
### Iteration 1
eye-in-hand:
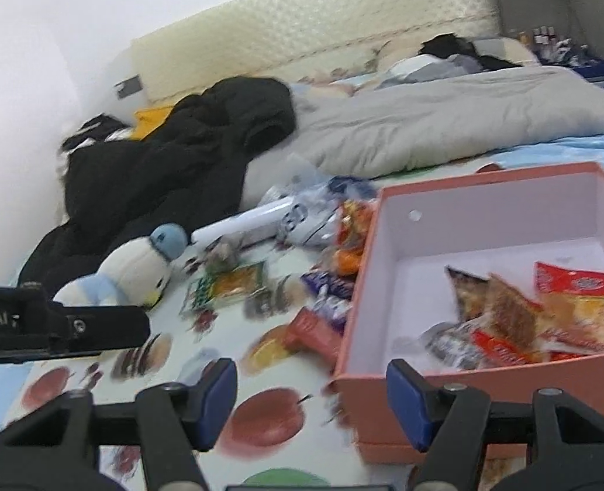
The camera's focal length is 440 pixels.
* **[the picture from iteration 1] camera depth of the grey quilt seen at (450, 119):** 88.2 centimeters.

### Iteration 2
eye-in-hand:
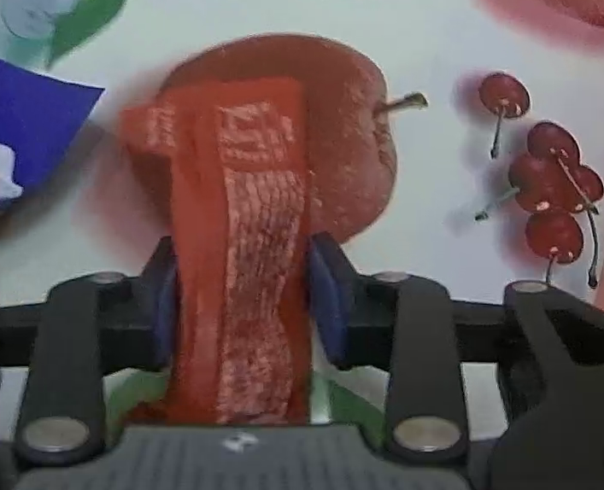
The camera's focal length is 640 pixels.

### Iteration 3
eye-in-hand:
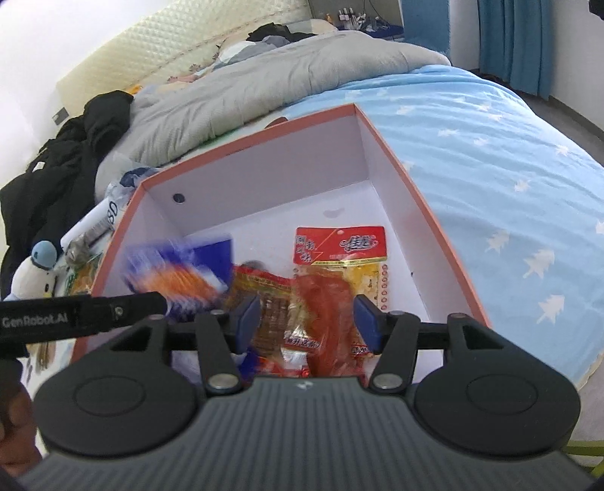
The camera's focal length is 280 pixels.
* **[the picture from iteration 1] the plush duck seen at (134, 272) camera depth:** 66.6 centimeters.
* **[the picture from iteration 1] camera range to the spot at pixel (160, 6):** 193.4 centimeters.

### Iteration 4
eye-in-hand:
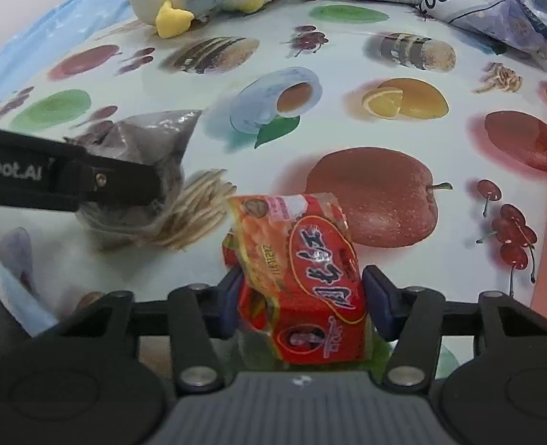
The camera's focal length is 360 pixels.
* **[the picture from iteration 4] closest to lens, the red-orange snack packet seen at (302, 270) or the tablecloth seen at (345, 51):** The red-orange snack packet.
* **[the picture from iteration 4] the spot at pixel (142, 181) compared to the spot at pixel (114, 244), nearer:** The spot at pixel (142, 181).
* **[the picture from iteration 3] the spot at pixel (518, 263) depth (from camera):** 23.0 centimeters.
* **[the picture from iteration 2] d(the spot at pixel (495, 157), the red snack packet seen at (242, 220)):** 10.1 centimeters.
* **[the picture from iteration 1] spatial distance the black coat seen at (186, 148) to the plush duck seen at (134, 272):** 36.9 centimeters.
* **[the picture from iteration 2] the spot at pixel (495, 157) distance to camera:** 19.5 centimeters.
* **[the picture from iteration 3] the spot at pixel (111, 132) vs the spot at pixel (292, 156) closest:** The spot at pixel (292, 156).
